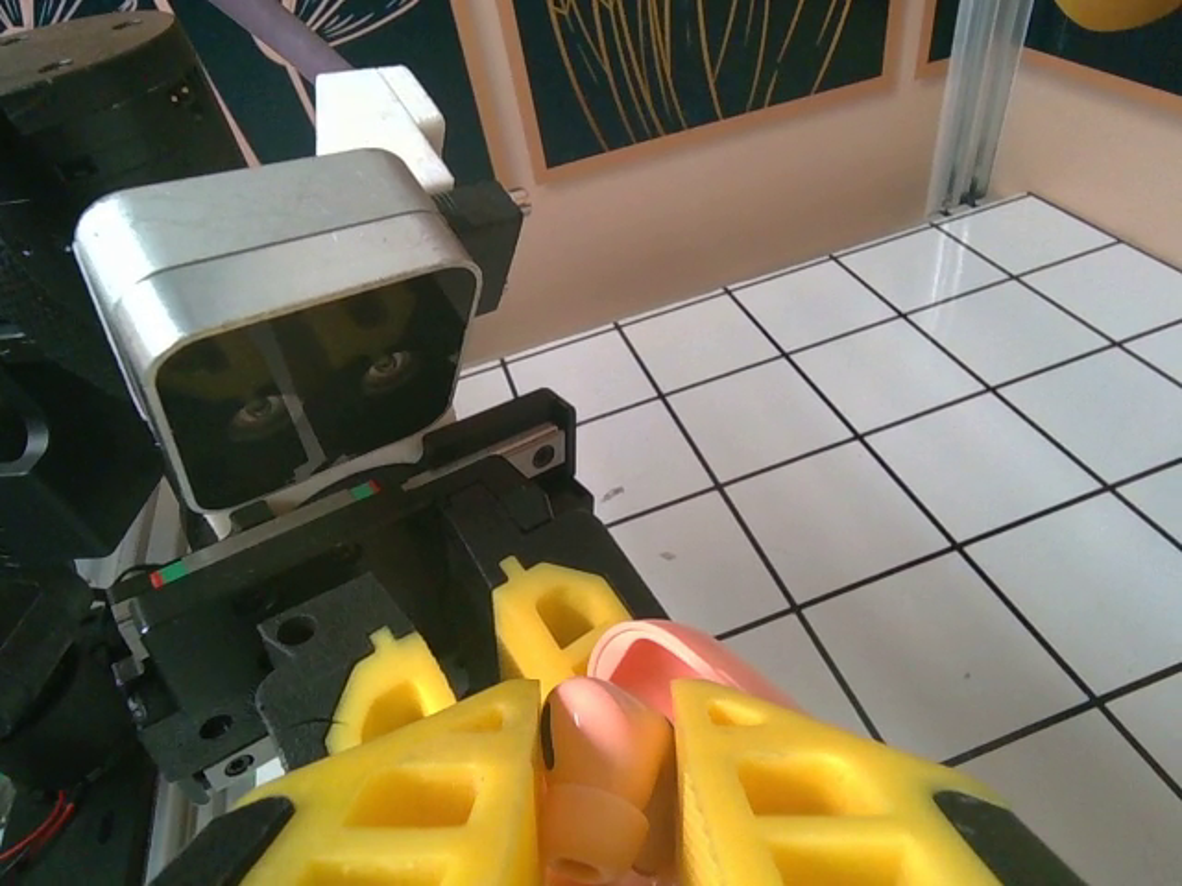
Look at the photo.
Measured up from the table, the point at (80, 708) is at 5.9 centimeters.
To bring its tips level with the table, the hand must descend 26.4 centimeters.
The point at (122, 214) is 32.5 centimeters above the table.
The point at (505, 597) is 25.1 centimeters above the table.
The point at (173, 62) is 32.1 centimeters above the table.
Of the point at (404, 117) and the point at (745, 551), the point at (404, 117) is higher.
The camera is 35.3 centimeters above the table.
